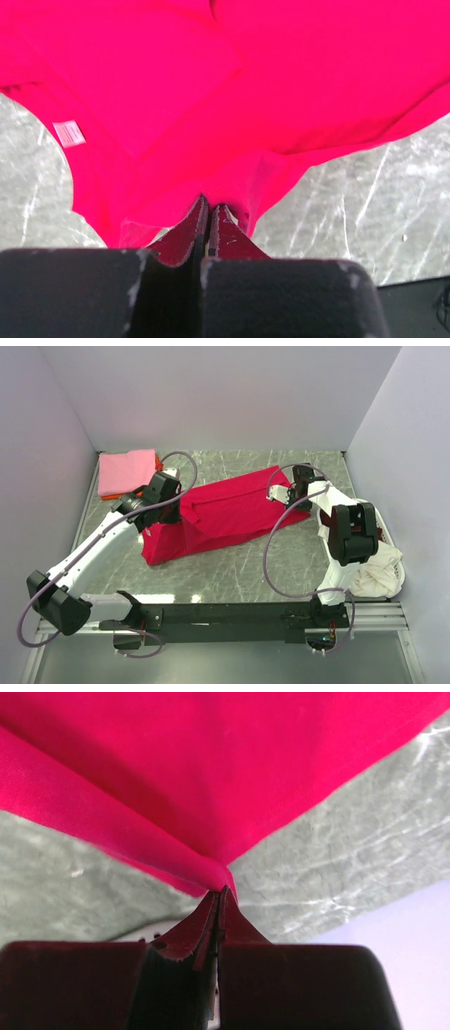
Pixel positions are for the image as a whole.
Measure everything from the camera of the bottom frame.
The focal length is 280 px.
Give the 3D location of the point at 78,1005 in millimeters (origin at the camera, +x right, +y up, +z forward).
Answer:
(-16, -16, 30)

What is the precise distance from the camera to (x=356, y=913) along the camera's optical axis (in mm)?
355

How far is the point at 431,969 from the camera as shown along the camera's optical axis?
1.127 feet

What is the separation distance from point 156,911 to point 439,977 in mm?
355

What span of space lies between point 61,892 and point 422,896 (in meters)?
0.452

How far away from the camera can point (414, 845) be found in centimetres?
27.2

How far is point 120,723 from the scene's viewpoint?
0.357 ft

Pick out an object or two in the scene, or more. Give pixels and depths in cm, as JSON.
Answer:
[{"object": "table", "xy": [337, 867], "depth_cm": 25.2}]

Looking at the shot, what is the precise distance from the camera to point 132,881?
0.176 meters

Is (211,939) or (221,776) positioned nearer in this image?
(211,939)

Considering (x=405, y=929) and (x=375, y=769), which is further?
(x=405, y=929)

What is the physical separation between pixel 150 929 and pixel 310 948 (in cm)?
19.9

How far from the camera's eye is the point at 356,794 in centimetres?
18.8

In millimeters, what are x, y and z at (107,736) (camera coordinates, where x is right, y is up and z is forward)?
(-49, 50, 111)

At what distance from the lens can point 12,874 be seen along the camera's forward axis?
0.143 metres

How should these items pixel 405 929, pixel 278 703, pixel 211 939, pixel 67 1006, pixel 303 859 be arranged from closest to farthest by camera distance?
pixel 67 1006
pixel 211 939
pixel 278 703
pixel 303 859
pixel 405 929

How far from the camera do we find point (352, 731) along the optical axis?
14.8 centimetres

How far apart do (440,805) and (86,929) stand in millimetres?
301
